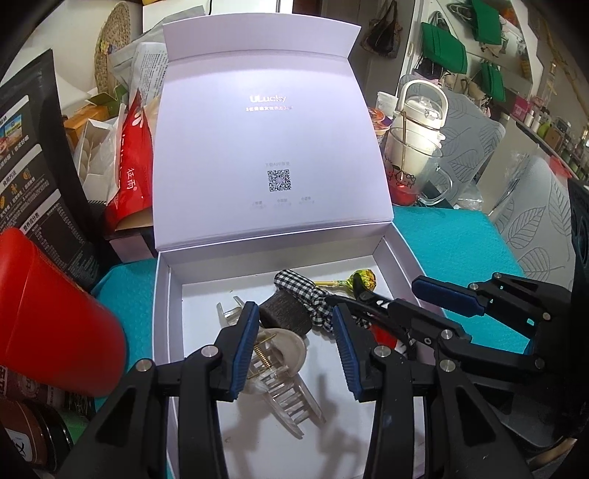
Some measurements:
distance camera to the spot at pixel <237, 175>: 17.7 cm
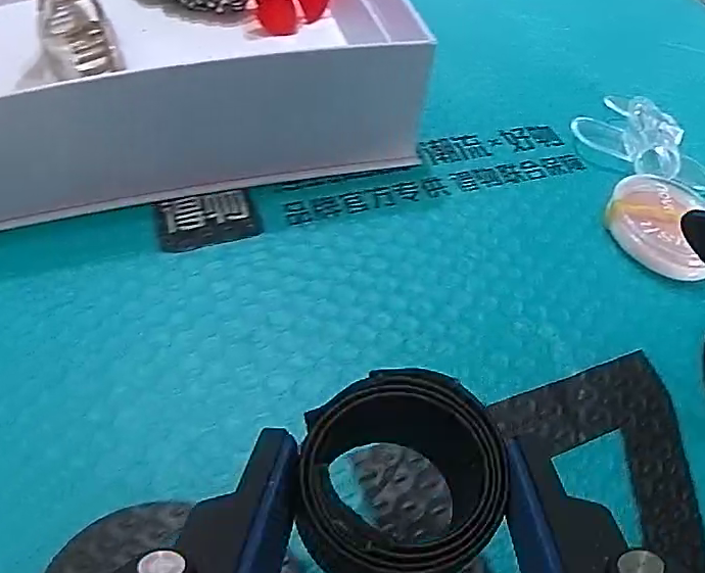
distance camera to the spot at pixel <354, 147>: 24.1 cm
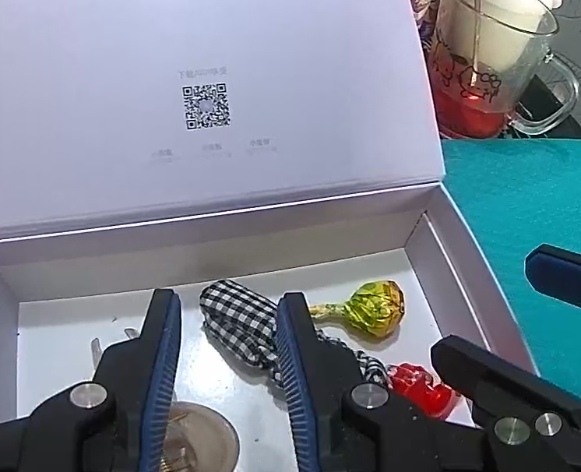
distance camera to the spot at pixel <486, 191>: 29.7 cm
